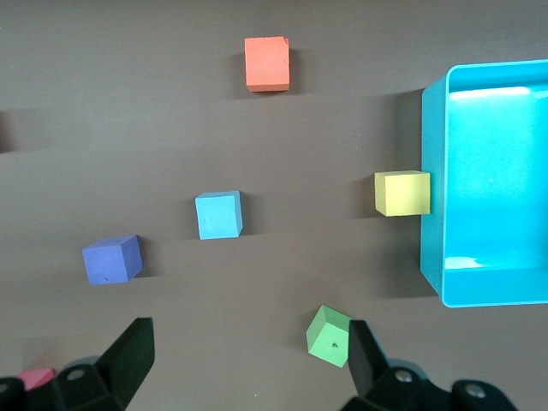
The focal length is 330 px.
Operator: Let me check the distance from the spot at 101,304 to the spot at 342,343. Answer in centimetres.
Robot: The distance is about 41.9 centimetres.
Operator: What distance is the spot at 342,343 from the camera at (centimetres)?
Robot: It's about 52.1 centimetres away.
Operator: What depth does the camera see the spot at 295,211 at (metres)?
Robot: The depth is 0.545 metres.
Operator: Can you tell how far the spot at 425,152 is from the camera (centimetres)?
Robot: Looks like 50.1 centimetres.
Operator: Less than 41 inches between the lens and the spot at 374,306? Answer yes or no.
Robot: yes
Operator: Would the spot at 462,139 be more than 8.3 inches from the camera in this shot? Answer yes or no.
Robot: yes
